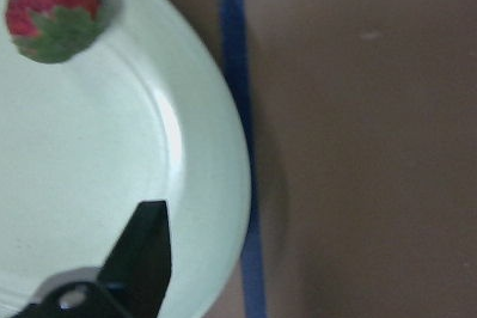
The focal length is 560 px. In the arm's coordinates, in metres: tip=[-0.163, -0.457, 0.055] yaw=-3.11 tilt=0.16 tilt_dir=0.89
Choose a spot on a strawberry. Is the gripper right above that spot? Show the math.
Strawberry: pixel (53, 6)
Spot straight below the gripper: (344, 135)
Error right in the picture ~ -0.089 m
Error up in the picture ~ 0.056 m
Picture right, in the arm's axes = (cos(yaw), sin(yaw)) = (cos(-3.11), sin(-3.11)) = (-1.000, -0.032)
Picture up, in the arm's axes = (-sin(yaw), cos(yaw)) = (0.032, -1.000)
Move = error right * picture right + error up * picture up = -0.089 * (-1.000, -0.032) + 0.056 * (0.032, -1.000) = (0.091, -0.053) m
New position = tip + move = (-0.163, -0.457) + (0.091, -0.053) = (-0.072, -0.510) m
Length of the move = sqrt(0.091**2 + (-0.053)**2) = 0.105 m
Lined up (within 0.02 m)? 0.105 >= 0.02, so no
